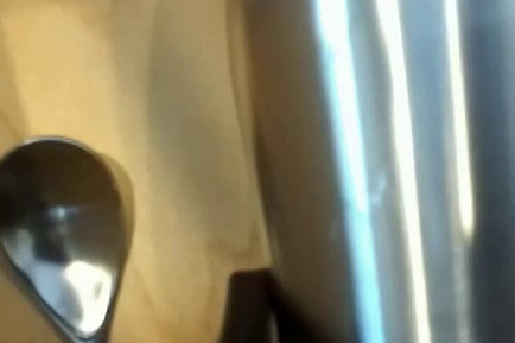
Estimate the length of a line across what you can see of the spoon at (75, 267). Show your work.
Real size ≈ 2.3 cm
Endpoints: (13, 280), (126, 257)
Size in the image = √((126 − 13)² + (280 − 257)²) = 115 px
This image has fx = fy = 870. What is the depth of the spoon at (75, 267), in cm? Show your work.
Distance = focal length × real size ÷ size in the image = 870 × 2.3 ÷ 115 = 17.4 cm
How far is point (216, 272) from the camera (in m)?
0.19
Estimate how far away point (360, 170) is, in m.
0.13
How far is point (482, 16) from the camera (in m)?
0.12
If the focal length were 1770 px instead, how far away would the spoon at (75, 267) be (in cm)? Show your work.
Distance = focal length × real size ÷ size in the image = 1770 × 2.3 ÷ 115 = 35.4 cm
